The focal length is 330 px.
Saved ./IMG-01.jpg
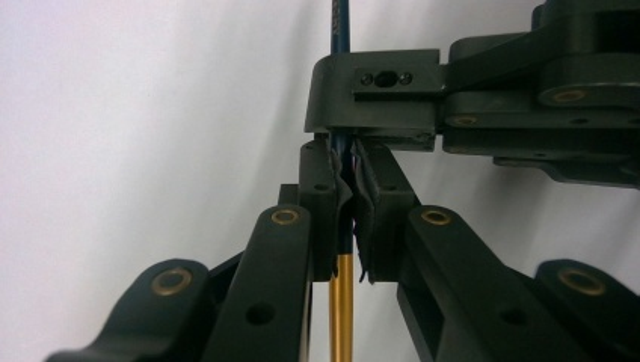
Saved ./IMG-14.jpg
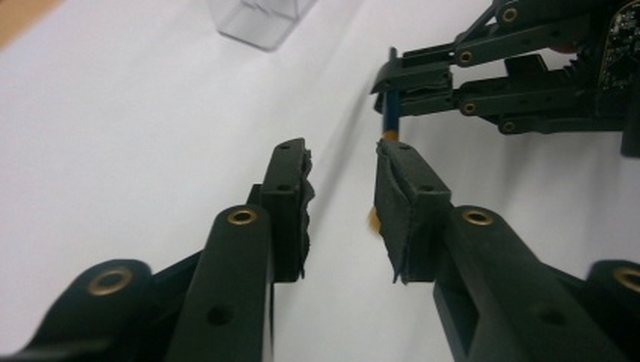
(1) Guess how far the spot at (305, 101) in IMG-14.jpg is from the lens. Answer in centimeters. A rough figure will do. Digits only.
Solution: 25
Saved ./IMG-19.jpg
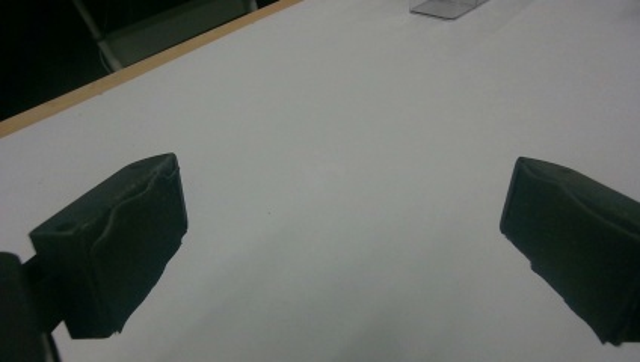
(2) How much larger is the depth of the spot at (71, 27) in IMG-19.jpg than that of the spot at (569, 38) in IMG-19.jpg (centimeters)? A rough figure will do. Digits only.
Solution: 111
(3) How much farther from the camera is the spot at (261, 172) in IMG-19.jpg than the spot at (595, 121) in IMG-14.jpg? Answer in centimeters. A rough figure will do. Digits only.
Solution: 7
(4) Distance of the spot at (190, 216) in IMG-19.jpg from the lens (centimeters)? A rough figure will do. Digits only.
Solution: 20
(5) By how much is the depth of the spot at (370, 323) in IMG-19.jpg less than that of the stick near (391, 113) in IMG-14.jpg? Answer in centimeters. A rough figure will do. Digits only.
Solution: 3
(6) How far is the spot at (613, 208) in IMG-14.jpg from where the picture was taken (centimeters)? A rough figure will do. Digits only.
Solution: 20
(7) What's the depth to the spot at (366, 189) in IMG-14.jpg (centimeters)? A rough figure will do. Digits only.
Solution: 21
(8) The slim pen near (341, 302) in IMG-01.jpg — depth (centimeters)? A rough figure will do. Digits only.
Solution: 10
